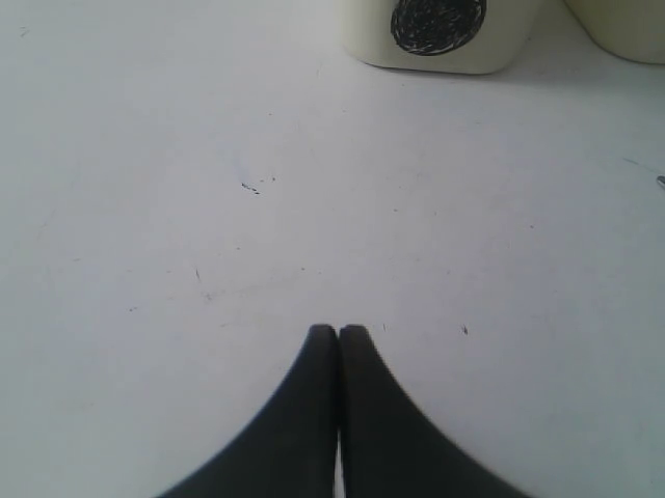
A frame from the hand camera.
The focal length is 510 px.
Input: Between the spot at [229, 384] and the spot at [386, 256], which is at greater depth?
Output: spot at [386, 256]
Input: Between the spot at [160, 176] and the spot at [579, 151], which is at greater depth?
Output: spot at [579, 151]
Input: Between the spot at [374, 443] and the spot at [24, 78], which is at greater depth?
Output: spot at [24, 78]
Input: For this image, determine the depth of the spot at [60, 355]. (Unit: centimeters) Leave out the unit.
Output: 20.0
